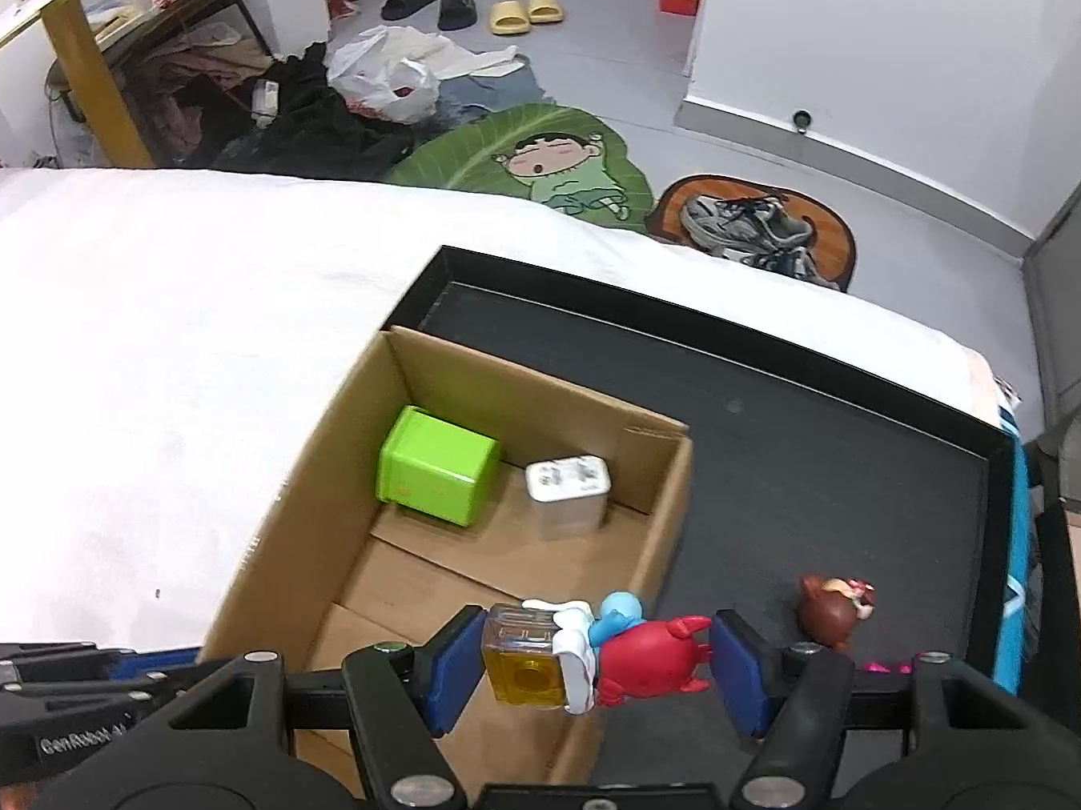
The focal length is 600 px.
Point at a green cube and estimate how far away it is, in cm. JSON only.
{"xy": [438, 467], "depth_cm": 28.2}
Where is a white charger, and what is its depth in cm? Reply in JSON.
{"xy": [567, 488], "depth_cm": 28.5}
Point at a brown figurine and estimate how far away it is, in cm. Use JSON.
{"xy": [829, 607], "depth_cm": 28.8}
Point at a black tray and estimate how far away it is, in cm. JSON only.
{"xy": [825, 467], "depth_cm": 35.2}
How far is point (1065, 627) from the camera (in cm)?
31.7
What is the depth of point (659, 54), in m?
1.340
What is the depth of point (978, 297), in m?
1.084
